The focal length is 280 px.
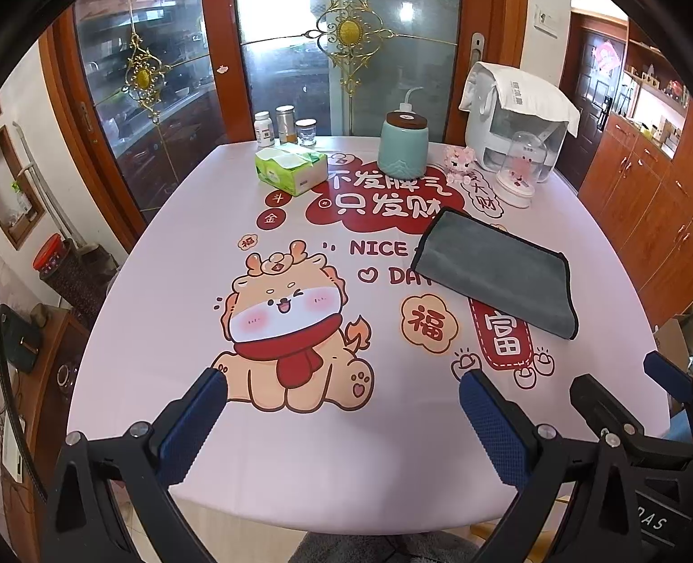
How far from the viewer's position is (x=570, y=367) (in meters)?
0.304

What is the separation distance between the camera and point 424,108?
0.698 meters

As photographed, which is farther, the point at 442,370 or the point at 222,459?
the point at 442,370

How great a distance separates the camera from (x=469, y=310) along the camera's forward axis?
0.373 m

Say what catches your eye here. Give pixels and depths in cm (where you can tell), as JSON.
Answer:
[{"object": "green tissue box", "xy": [290, 168], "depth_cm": 49.7}, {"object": "glass-domed ornament", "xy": [520, 177]}, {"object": "grey towel", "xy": [495, 269], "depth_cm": 41.1}, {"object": "pink toy", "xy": [461, 161], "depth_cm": 54.7}, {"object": "white appliance", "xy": [518, 118], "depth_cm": 50.4}, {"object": "pink printed tablecloth", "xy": [171, 276], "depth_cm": 41.7}]

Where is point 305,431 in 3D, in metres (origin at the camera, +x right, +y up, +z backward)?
(-0.045, -0.167, -0.275)

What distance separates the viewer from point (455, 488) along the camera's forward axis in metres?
0.227

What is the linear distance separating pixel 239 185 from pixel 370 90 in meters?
0.471

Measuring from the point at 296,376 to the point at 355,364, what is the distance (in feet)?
0.238

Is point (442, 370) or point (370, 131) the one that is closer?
point (442, 370)

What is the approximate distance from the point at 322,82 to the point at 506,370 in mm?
819

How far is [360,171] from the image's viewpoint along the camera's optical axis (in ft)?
1.990

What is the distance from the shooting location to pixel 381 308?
377mm

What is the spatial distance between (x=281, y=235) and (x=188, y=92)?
806mm

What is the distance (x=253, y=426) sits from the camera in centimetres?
27.5

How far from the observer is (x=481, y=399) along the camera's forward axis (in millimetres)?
90

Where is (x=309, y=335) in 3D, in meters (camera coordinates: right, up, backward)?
(-0.047, -0.070, -0.351)

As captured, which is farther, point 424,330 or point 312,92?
point 312,92
